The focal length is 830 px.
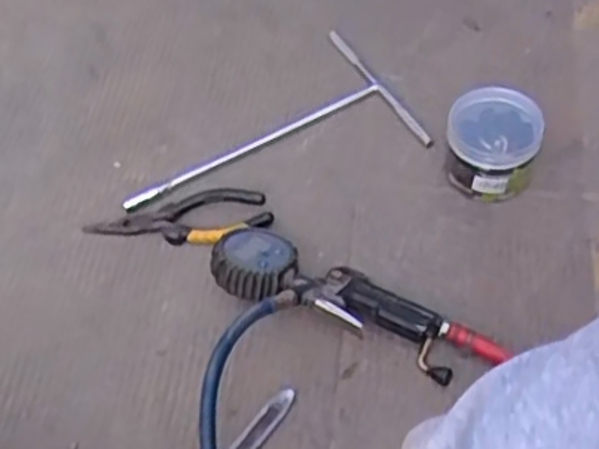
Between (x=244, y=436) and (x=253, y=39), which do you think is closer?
(x=244, y=436)

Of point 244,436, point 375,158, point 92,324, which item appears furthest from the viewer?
point 375,158

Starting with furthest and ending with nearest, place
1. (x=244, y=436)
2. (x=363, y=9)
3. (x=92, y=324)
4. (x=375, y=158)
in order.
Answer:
(x=363, y=9)
(x=375, y=158)
(x=92, y=324)
(x=244, y=436)

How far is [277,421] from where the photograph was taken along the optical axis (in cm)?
65.3

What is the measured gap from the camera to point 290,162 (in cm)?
79.7

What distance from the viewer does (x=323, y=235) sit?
75.6 cm

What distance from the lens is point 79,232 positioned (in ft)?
2.530

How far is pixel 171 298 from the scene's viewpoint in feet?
2.386

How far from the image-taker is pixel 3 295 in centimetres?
74.4

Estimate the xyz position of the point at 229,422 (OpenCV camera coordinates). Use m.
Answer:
(-0.056, 0.159, 0.665)

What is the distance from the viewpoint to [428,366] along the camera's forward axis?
0.676m

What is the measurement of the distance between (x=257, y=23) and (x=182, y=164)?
17.9 cm

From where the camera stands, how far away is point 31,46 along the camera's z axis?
917mm

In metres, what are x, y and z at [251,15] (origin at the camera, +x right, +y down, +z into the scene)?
(-0.051, -0.224, 0.898)

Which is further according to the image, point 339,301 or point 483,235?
point 483,235

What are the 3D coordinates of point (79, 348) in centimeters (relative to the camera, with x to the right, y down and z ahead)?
(-18.6, 10.5, 71.0)

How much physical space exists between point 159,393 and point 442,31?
1.648ft

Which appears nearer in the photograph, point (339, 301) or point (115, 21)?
point (339, 301)

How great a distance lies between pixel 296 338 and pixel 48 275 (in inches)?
9.34

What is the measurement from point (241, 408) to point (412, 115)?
0.345m

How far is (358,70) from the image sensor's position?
870mm

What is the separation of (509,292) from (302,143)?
0.245 meters

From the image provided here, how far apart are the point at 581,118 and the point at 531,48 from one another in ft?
0.386
